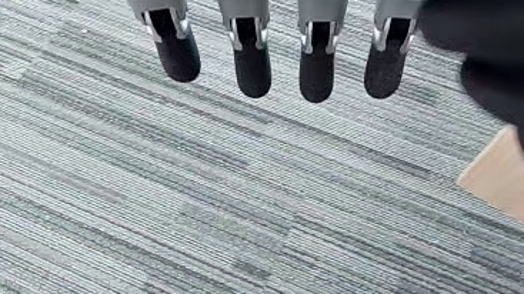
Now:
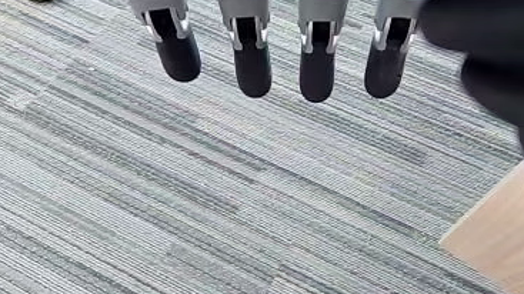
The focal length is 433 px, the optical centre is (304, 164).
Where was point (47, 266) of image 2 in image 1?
[62, 233]
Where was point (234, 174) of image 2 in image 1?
[241, 129]
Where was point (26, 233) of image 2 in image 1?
[37, 202]
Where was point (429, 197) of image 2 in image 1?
[443, 138]
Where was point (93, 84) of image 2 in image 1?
[88, 47]
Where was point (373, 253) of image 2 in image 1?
[389, 198]
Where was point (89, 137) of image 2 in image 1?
[89, 102]
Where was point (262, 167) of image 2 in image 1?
[268, 120]
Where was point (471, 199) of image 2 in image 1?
[488, 136]
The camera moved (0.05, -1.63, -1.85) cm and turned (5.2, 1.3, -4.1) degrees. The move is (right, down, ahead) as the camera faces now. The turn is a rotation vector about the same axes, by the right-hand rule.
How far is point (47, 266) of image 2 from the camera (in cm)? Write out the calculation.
Match in image 1: (62, 233)
Lens distortion: small
With the camera's turn undone = (62, 233) rotated by (-5.2, -1.3, 4.1) degrees = (39, 257)
Disparity in y = 257 - 266 = -9 px, too small to triangulate
Depth by eye: about 56.5 cm
